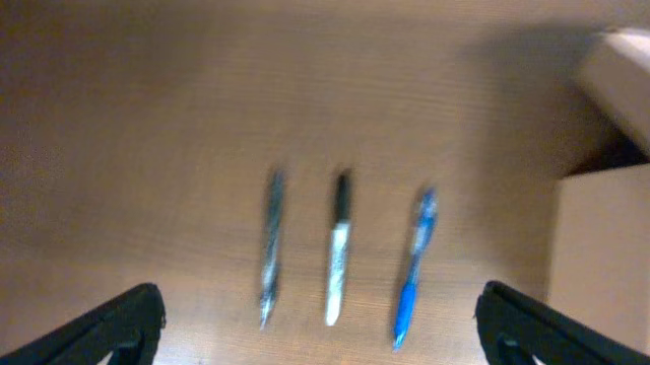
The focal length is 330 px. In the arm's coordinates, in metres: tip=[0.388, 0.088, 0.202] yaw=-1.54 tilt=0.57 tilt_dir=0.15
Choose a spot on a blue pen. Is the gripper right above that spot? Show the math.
Blue pen: pixel (428, 218)
Spot straight below the gripper: (340, 245)
Gap right in the picture ≈ 0.079 m
Gap up in the picture ≈ 0.026 m
Picture right, in the arm's axes = (cos(yaw), sin(yaw)) = (cos(-1.54), sin(-1.54)) = (0.031, -1.000)
Picture up, in the arm's axes = (-sin(yaw), cos(yaw)) = (1.000, 0.031)
Move = gap right · picture right + gap up · picture up = 0.079 · (0.031, -1.000) + 0.026 · (1.000, 0.031) = (0.028, -0.078) m
New position = tip + move = (0.388, 0.088) + (0.028, -0.078) = (0.416, 0.010) m
Length of the move = √(0.028² + (-0.078)²) = 0.083 m
Lined up (within 0.02 m)? 0.083 ≥ 0.02, so no
